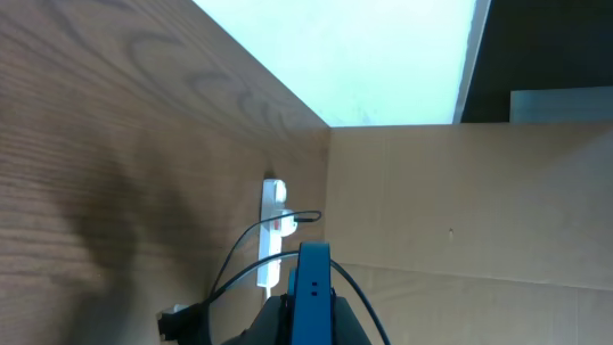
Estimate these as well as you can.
Q1. Report the depth value at the spot at [490, 39]. Reply in plain English.
A1. Somewhere near 76.7 cm.

Q2. Quick one: the spot at [394, 330] nearer the lens than the spot at [480, 34]? Reply YES or NO.
A2. NO

Q3. How far back from the lens is the spot at [3, 338]? Reply in plain English.
A3. Estimated at 28.5 cm.

Q4. Depth estimate for the spot at [350, 312], please. Reply in plain English.
A4. Close to 8.0 cm.

